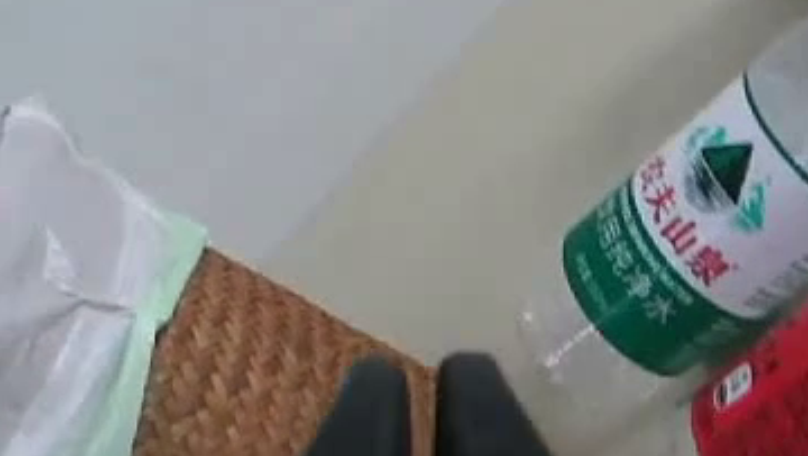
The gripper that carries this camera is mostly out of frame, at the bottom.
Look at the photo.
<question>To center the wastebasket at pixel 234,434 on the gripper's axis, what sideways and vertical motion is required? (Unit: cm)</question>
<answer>Move the gripper 6.3cm to the left and 16.6cm down.</answer>
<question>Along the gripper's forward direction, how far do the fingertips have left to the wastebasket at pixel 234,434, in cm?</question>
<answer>Around 23.6cm forward.</answer>
